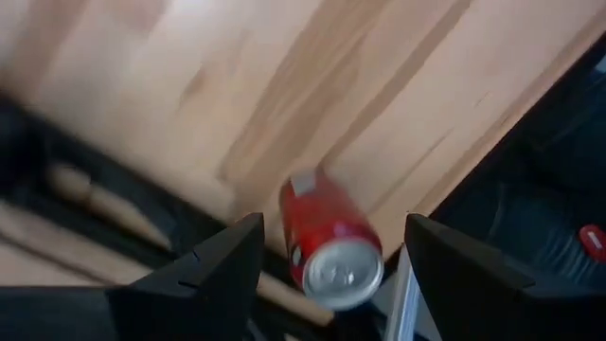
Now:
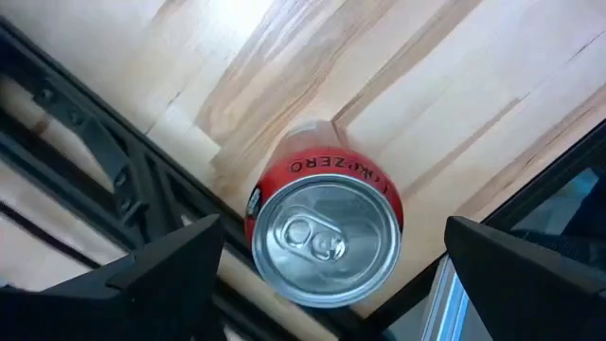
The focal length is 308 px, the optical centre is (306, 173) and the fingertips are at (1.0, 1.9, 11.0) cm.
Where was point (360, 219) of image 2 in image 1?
[359, 258]
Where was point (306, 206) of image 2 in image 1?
[330, 259]
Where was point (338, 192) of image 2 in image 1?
[347, 248]
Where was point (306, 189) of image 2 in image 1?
[330, 250]
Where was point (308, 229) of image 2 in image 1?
[333, 270]
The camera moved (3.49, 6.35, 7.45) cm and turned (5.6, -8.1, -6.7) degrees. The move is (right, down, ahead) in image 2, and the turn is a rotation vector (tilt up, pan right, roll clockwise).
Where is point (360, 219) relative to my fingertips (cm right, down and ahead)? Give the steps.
Same point in image 1: (359, 258)
Lens distortion: small
With the camera's turn undone = (359, 258) rotated by (-5.6, 8.1, 6.7) degrees = (395, 304)
Parallax in y = 304 - 219 = 85 px
Pixels from centre = 304 - 173 = 131 px
Depth = (focal length * move down - pixels from centre * move ahead) / parallax = (308 * 6.35 - 131 * 7.45) / 85 = (1955.8 - 975.95) / 85 = 979.85 / 85 = 11.5 cm
Right of the camera = (x - centre x) * depth / focal length = (360 - 306) * 11.5 / 308 = 2.0 cm
Down from the camera = (y - centre y) * depth / focal length = (219 - 173) * 11.5 / 308 = 1.7 cm
Offset = (right, down, depth) - fingertips = (2.0, 1.7, 11.5) - (1.0, 1.9, 11.0) = (1.0, -0.2, 0.5) cm
Would closing now pinch that exact spot? maybe
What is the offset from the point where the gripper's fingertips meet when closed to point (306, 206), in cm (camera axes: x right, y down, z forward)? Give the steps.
Same point in image 1: (330, 259)
Lens distortion: small
With the camera's turn undone = (330, 259) rotated by (-5.6, 8.1, 6.7) degrees = (363, 299)
Parallax in y = 299 - 206 = 93 px
Pixels from centre = 299 - 173 = 126 px
Depth = (focal length * move down - pixels from centre * move ahead) / parallax = (308 * 6.35 - 126 * 7.45) / 93 = (1955.8 - 938.7) / 93 = 1017.1 / 93 = 10.9 cm
Right of the camera = (x - centre x) * depth / focal length = (306 - 306) * 10.9 / 308 = 0.0 cm
Down from the camera = (y - centre y) * depth / focal length = (206 - 173) * 10.9 / 308 = 1.2 cm
Offset = (right, down, depth) - fingertips = (0.0, 1.2, 10.9) - (1.0, 1.9, 11.0) = (-1.0, -0.7, -0.1) cm
Would closing now pinch that exact spot? yes
